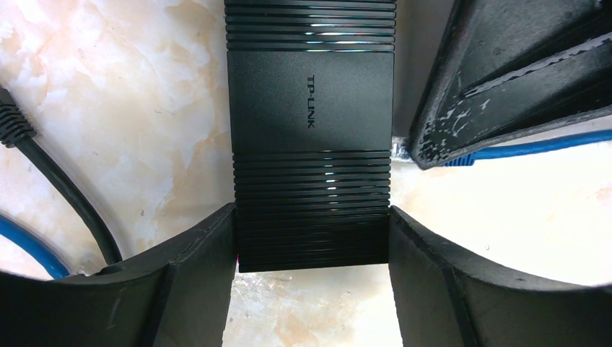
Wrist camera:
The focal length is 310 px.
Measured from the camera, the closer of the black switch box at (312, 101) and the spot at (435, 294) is the spot at (435, 294).
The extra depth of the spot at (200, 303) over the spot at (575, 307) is 0.055 m.
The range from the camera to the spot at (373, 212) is 0.132 m.
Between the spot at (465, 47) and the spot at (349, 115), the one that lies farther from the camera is the spot at (349, 115).
